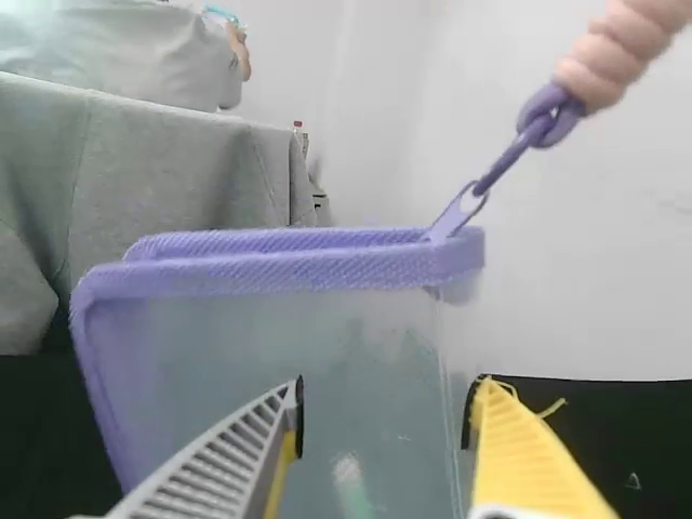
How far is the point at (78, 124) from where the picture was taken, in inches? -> ~20.3 in.
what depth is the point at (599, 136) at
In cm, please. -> ~104.8 cm.
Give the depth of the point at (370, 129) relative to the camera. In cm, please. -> ~217.6 cm.
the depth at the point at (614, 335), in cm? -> ~96.7 cm.
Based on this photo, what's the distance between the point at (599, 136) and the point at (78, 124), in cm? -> ~99.2 cm.
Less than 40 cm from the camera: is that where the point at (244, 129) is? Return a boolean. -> False
